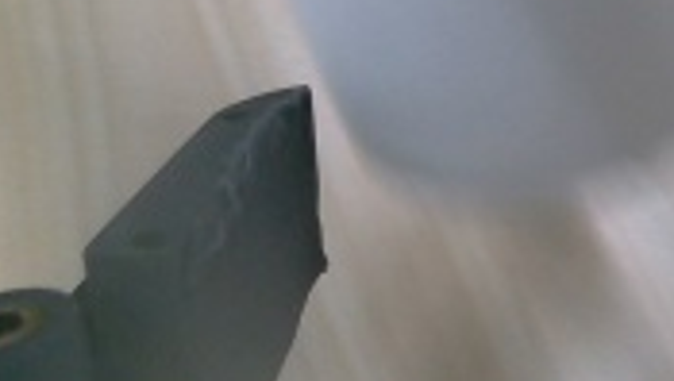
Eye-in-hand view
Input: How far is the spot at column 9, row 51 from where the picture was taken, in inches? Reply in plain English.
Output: The distance between the lens and the spot at column 9, row 51 is 6.6 in.
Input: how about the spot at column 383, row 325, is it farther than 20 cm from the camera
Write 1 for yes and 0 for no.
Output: 0
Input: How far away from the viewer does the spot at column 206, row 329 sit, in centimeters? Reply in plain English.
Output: The spot at column 206, row 329 lies at roughly 7.2 cm from the camera.
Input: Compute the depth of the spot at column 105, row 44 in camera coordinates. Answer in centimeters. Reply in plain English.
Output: The z-distance from the camera to the spot at column 105, row 44 is 16.8 cm.
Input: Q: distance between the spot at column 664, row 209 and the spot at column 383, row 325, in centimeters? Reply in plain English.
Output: The spot at column 664, row 209 and the spot at column 383, row 325 are 5.5 cm apart.
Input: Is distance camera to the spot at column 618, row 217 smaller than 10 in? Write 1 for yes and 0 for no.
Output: 1
